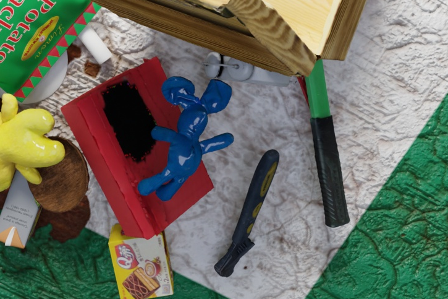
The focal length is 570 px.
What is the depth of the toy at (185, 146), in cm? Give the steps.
Edge pixels: (189, 80), (160, 200)
Physical span across the view ≈ 15.2 cm
Span in pixels = √((189 − 160)² + (200 − 80)²) = 123 px
Distance from the camera = focal length × physical span ÷ span in pixels = 570 × 15.2 ÷ 123 = 70.4 cm
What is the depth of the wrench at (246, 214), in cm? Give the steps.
Edge pixels: (278, 152), (225, 277)
Physical span across the view ≈ 19.6 cm
Span in pixels = √((278 − 225)² + (277 − 152)²) = 136 px
Distance from the camera = focal length × physical span ÷ span in pixels = 570 × 19.6 ÷ 136 = 82.1 cm
